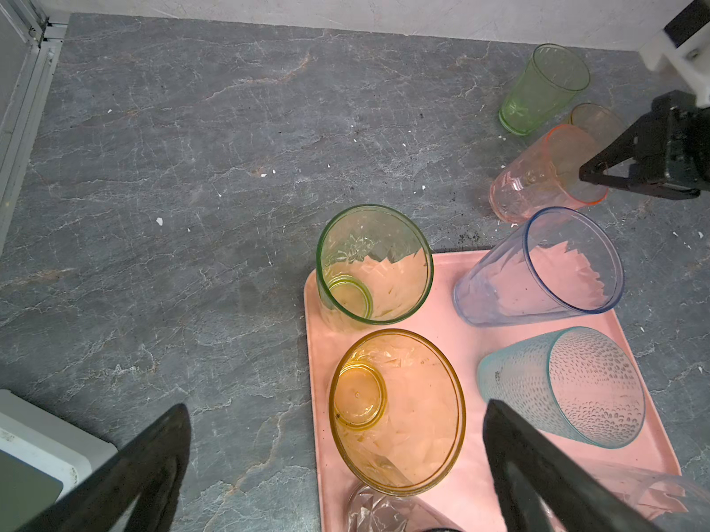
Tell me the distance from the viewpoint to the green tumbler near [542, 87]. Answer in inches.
approx. 15.7 in
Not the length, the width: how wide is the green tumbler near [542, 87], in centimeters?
approx. 7.4 cm
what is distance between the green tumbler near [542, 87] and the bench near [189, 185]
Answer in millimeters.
approx. 474 mm
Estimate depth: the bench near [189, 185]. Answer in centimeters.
approx. 36.4 cm
